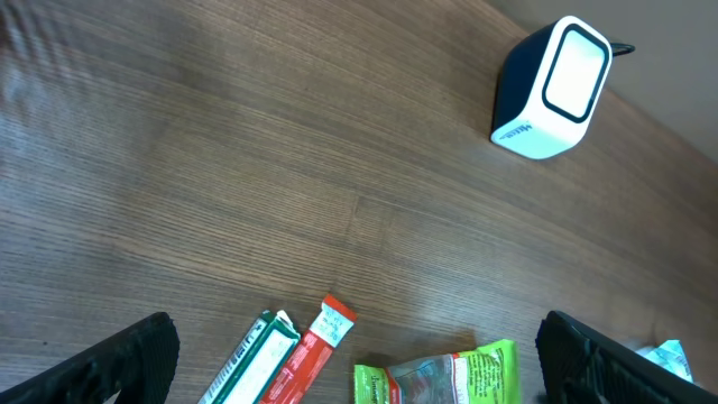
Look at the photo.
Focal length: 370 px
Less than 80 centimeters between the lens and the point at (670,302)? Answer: Yes.
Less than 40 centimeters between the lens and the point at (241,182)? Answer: Yes.
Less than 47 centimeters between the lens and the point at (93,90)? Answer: Yes.
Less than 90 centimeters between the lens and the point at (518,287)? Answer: Yes.
